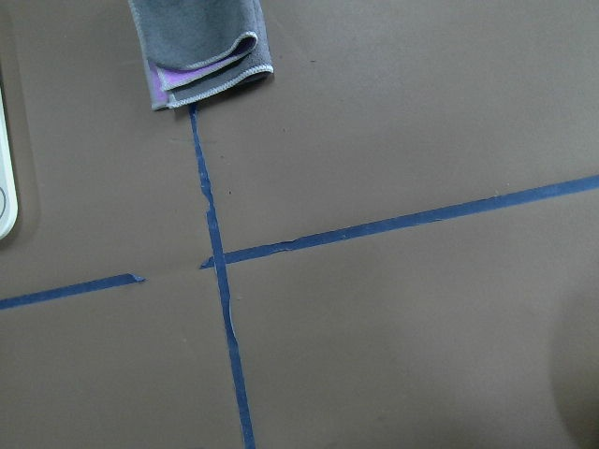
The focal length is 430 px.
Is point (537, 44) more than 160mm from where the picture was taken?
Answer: yes
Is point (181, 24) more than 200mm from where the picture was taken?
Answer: yes
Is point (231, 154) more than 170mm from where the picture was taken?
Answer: yes
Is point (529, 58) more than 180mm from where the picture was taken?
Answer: yes
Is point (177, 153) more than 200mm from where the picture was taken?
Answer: yes
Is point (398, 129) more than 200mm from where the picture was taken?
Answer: yes
